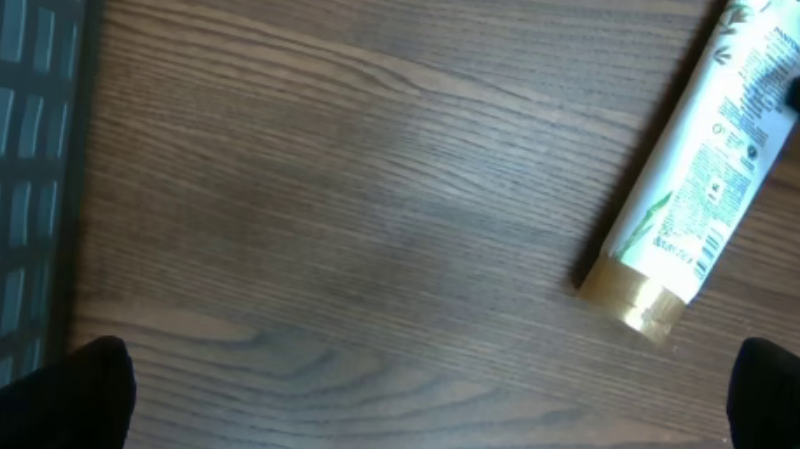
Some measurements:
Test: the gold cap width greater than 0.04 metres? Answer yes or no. no
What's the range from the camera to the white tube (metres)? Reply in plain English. The white tube sits about 0.287 metres away.
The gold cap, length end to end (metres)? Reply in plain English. It measures roughly 0.047 metres.
